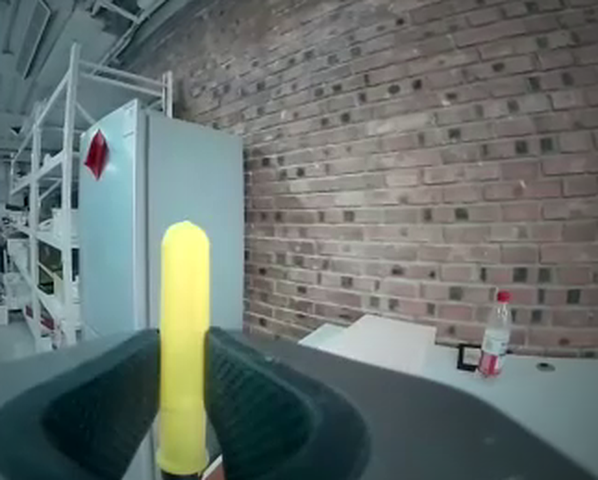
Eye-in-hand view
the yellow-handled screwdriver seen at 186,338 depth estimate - 4in.
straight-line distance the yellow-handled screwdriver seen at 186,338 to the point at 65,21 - 97in.
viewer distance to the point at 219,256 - 42in.
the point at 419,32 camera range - 34in.
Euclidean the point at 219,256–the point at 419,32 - 43in.
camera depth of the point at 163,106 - 54in.
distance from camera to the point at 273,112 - 46in.
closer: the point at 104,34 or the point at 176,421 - The point at 176,421.
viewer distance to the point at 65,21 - 45in.
